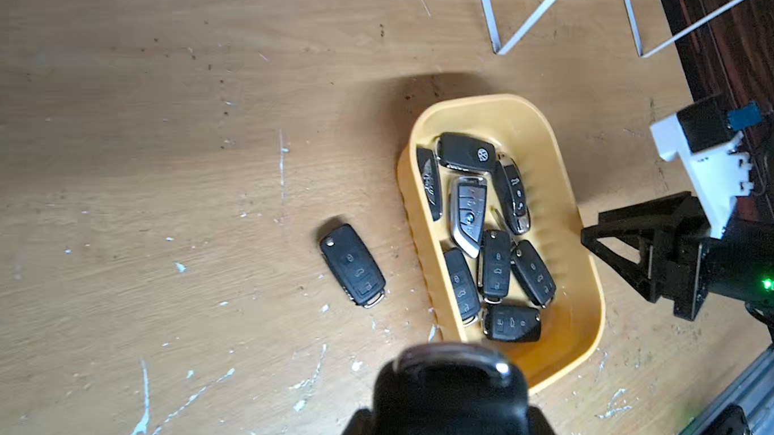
### Tell me how wide the black car key at [352, 265] is. I need it in cm.
approx. 3.4 centimeters

### How long is the black car key at [352, 265] physically, in cm?
approx. 6.9 centimeters

### i need the depth for the black car key at [352, 265]
I need it in cm.
approx. 32.1 centimeters

